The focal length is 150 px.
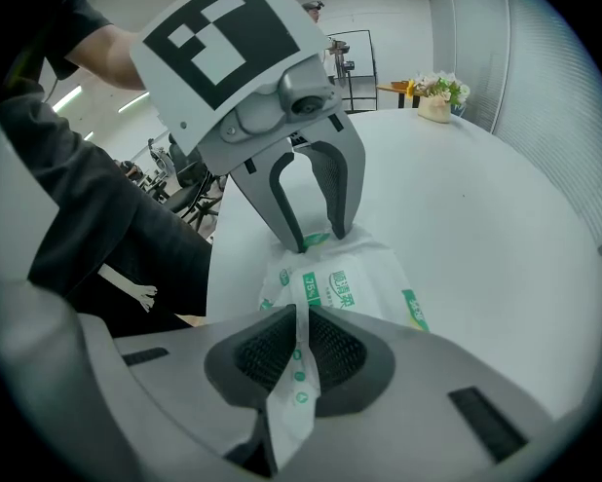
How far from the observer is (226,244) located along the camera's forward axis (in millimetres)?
218

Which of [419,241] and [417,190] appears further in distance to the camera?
[417,190]

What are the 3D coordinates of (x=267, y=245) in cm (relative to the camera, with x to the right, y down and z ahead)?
(-4.5, 0.7, 19.6)

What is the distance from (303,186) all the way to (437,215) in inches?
8.64

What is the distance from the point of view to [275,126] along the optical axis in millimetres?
79

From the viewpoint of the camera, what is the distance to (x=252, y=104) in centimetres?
6.7

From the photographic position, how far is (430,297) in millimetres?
118

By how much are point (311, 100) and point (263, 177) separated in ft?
0.20

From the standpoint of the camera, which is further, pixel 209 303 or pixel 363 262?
pixel 209 303

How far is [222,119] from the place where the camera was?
7.0 cm

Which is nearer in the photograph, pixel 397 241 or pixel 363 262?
pixel 363 262

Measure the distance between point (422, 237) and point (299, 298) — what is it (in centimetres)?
16.4

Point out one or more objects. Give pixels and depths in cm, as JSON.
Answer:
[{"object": "wet wipes pack", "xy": [355, 283], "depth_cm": 11.8}]

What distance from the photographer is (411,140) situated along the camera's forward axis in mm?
275

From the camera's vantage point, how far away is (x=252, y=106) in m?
0.07

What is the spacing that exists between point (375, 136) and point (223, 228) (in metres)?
0.42

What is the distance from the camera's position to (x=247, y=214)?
0.795 feet

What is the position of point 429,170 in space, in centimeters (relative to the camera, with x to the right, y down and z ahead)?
(24.1, -13.1, 20.8)
